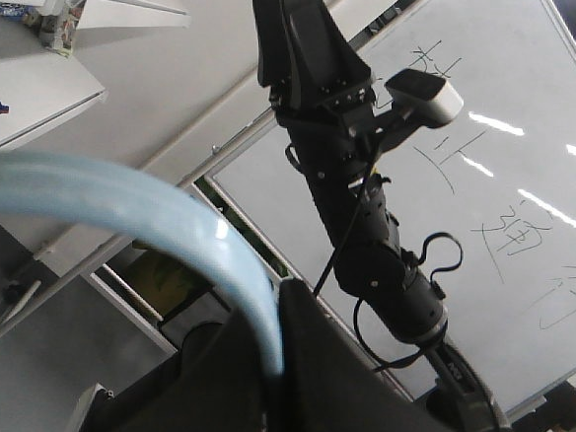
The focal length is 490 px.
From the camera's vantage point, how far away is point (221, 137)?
1445 millimetres

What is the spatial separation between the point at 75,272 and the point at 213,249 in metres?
1.286

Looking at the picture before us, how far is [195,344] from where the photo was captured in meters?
0.499

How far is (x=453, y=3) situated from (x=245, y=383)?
3.858ft

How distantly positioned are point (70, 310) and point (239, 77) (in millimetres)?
1017

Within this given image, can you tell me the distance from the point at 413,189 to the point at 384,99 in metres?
0.239

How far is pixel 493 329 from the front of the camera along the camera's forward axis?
1360 millimetres

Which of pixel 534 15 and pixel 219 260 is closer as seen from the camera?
pixel 219 260

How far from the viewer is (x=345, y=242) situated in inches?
15.94

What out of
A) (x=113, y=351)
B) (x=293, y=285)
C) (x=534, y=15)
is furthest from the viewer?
(x=113, y=351)

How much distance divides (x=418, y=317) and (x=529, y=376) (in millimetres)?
1164

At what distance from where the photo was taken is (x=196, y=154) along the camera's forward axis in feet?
4.782

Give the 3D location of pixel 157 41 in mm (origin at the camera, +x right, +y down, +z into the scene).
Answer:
(-362, -483, 1327)

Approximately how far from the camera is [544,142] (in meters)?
1.187

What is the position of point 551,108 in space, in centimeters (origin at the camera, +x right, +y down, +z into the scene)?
(61.5, -25.1, 116.0)

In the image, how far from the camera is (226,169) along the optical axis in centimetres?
118.8

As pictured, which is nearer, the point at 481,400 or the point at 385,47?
the point at 481,400

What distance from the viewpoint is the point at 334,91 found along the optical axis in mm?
328

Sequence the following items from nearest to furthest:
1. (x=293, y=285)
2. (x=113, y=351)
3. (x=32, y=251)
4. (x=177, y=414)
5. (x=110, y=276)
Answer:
(x=177, y=414) → (x=293, y=285) → (x=110, y=276) → (x=32, y=251) → (x=113, y=351)

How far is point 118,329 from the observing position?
1881mm

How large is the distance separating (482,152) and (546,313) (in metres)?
0.490

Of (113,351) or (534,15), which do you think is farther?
(113,351)

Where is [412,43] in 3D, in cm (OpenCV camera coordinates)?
(28.2, -39.0, 110.3)
